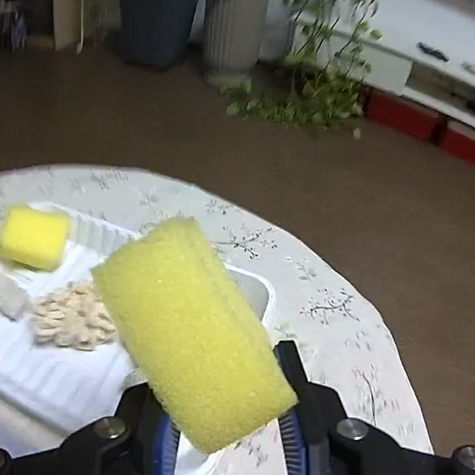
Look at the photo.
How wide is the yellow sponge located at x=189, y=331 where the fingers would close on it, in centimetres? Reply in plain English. A grasp on the yellow sponge located at x=189, y=331 requires a jaw opening of about 3 centimetres.
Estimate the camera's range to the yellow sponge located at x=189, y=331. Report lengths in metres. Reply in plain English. The distance between the lens and the yellow sponge located at x=189, y=331 is 0.09 metres.
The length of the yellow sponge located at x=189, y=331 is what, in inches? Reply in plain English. The longest measurement of the yellow sponge located at x=189, y=331 is around 2 inches.
